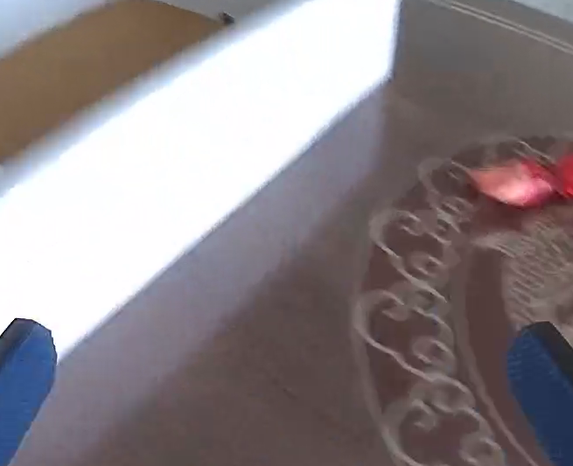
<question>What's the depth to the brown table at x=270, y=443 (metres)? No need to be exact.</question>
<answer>Roughly 0.20 m from the viewpoint.</answer>
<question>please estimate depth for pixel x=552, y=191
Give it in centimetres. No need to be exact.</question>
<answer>The camera is 29 cm from pixel x=552, y=191.</answer>
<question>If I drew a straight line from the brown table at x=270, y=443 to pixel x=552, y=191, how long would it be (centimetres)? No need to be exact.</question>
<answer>That's roughly 21 cm.</answer>
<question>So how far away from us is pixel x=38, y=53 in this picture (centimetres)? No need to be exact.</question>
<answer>It's roughly 45 cm from the lens.</answer>
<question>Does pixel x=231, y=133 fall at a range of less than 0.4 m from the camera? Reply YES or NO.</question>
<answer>YES</answer>
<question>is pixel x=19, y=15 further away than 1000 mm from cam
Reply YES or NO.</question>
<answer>NO</answer>
